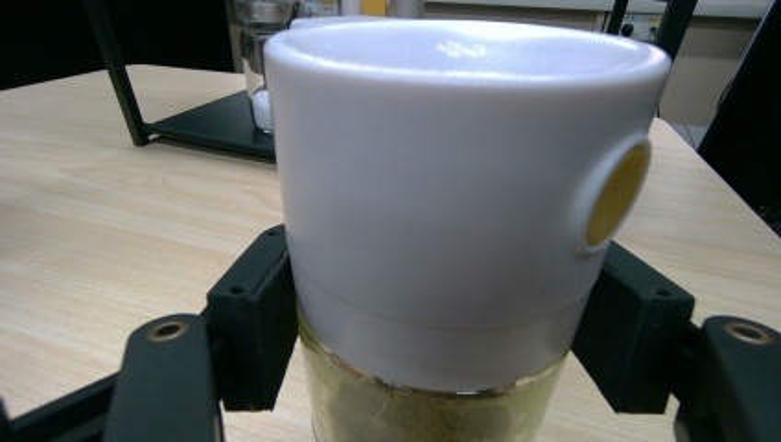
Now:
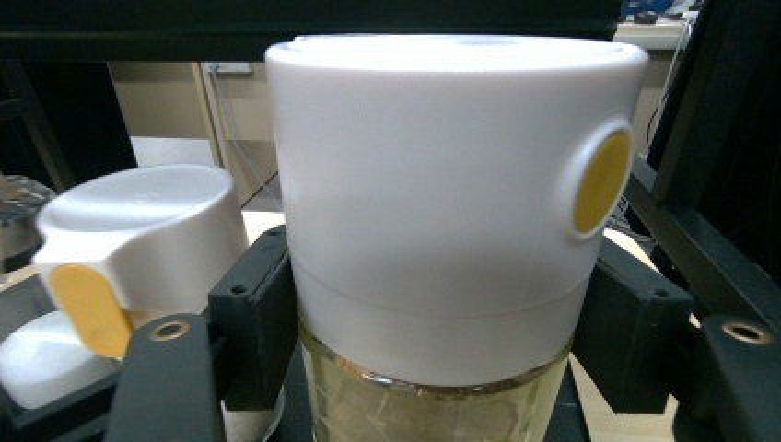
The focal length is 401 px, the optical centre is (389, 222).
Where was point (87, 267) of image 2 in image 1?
out of view
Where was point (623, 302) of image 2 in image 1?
on the gripper
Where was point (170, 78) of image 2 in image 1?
hidden
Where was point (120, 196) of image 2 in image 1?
out of view
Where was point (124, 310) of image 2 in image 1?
[386, 3]
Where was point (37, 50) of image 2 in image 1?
out of view
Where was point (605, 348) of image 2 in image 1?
on the gripper
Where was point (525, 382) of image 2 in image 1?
on the gripper
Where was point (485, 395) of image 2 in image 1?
on the gripper
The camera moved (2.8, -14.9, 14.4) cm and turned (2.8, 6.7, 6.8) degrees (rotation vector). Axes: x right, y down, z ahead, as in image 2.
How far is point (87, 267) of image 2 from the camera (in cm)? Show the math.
Same point in image 1: out of view, so can't triangulate
Depth by eye ≈ 10.4 cm
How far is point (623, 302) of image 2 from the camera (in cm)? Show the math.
Same point in image 1: it moves with the camera, so can't triangulate
Depth by eye ≈ 6.9 cm
